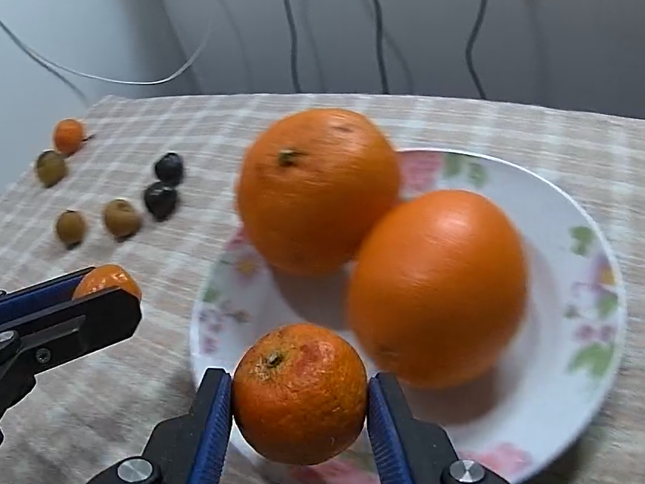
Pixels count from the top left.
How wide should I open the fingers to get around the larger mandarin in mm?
about 34 mm
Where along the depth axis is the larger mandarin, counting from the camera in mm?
about 109 mm
